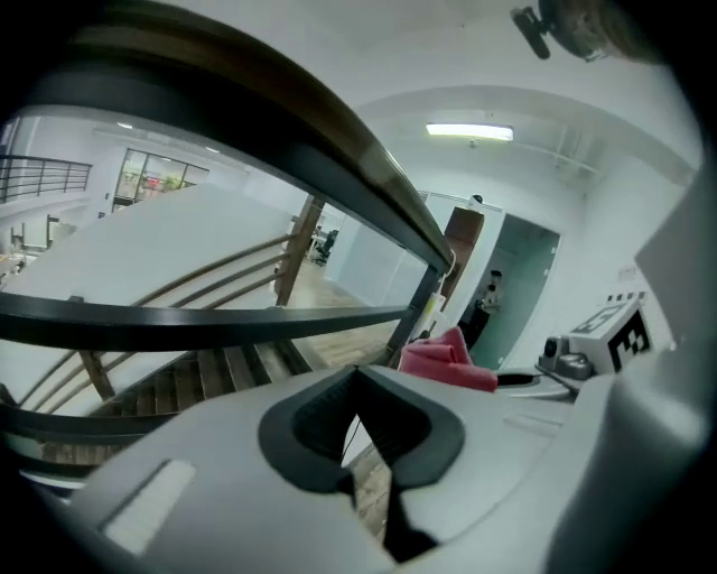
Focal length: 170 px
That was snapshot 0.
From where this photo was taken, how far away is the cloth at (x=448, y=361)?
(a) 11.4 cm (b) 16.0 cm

a

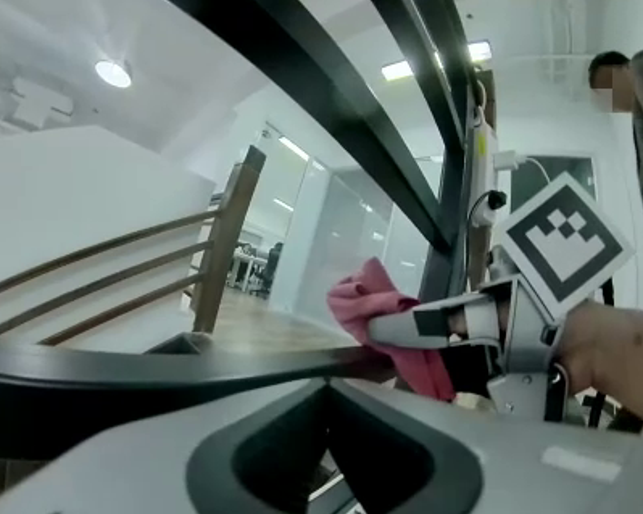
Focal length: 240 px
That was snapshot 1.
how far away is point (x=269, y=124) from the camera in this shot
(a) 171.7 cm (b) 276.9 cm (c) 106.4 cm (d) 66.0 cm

b

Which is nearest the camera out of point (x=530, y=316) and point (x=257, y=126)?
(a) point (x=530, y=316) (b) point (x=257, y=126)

a

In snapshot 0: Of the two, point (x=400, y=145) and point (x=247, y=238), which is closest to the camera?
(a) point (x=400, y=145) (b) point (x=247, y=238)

b

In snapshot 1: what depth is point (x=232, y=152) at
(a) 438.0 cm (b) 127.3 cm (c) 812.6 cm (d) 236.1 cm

d

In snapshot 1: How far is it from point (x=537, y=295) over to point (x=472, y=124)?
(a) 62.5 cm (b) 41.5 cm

b

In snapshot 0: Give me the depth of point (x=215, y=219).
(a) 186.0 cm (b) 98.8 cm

b

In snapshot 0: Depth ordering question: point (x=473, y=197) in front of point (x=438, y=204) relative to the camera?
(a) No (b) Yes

b

